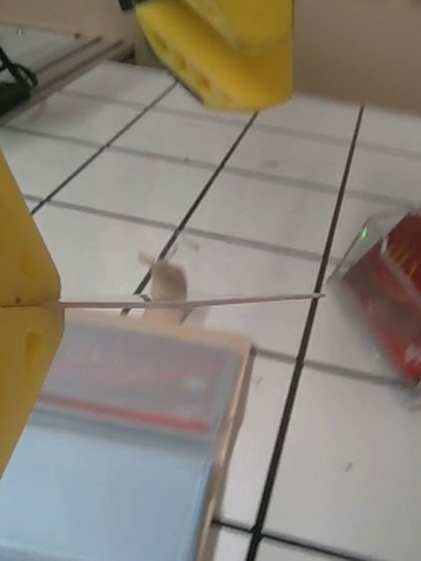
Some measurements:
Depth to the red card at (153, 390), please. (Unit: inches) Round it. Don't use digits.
eleven inches
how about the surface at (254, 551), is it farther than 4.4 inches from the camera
yes
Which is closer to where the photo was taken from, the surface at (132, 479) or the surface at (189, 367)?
the surface at (132, 479)
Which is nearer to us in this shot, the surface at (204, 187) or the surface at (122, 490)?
the surface at (122, 490)
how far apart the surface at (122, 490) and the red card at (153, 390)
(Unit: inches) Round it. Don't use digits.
two inches
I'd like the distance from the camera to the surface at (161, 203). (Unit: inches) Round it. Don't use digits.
seventeen inches
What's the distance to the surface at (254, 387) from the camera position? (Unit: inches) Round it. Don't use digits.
eleven inches
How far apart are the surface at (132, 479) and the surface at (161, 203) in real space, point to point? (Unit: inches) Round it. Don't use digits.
nine inches
